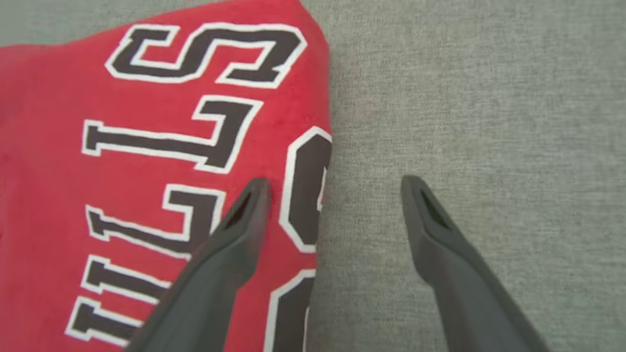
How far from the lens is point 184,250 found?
10.7 centimetres

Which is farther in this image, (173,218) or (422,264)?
(173,218)

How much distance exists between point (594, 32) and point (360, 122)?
101 mm

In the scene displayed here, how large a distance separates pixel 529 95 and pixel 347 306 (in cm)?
10.8

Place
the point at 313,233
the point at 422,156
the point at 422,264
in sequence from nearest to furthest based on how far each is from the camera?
the point at 422,264
the point at 313,233
the point at 422,156

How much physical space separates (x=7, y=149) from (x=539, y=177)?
21.6 centimetres

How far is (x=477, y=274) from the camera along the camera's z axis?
0.229 feet

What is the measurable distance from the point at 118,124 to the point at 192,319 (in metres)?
0.085

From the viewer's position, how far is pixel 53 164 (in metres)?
0.129

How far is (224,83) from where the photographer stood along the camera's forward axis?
11.4 cm

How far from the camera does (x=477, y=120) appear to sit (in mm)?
126

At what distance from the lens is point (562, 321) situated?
0.107m

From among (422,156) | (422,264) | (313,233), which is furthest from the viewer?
(422,156)

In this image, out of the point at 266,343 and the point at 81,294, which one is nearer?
the point at 266,343

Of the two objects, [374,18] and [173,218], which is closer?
[173,218]

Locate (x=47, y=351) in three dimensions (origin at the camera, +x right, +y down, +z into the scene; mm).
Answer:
(-95, 63, 119)

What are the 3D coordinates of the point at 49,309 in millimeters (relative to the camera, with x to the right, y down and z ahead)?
(-98, 50, 123)

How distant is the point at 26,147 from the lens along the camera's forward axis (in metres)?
0.134

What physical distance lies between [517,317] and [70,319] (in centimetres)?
14.1

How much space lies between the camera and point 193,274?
7.3 cm

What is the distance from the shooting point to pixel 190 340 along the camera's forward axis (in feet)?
0.207

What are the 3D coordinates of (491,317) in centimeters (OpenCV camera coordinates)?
(3.4, 2.7, 6.3)

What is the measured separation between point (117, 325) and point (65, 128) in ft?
0.249
